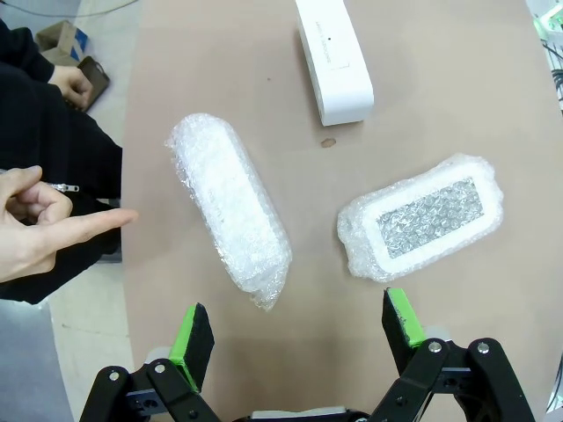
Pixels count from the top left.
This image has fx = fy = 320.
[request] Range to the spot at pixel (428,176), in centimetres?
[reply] 27.7 centimetres
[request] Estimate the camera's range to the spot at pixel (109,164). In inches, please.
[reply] 20.5 inches
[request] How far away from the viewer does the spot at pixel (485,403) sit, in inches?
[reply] 2.8 inches
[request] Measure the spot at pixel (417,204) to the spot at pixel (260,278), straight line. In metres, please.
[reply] 0.155 metres
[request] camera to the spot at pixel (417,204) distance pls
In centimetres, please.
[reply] 27.3 centimetres
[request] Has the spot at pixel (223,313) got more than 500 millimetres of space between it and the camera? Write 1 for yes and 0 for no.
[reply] 0
